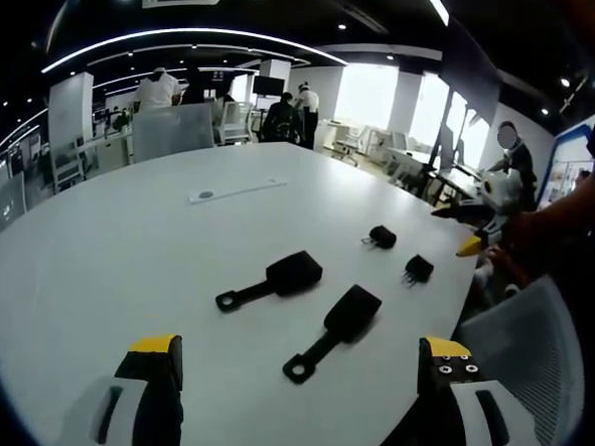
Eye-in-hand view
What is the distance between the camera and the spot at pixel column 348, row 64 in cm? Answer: 454.6 centimetres
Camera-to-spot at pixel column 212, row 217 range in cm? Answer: 43.2 centimetres
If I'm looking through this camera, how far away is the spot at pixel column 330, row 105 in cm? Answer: 532.6 centimetres
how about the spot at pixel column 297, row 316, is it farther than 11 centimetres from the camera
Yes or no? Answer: Yes
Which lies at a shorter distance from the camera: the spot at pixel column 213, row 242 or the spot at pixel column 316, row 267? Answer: The spot at pixel column 316, row 267
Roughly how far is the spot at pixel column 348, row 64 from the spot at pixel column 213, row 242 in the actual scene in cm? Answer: 625.1 centimetres
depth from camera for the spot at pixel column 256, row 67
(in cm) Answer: 525.7 centimetres
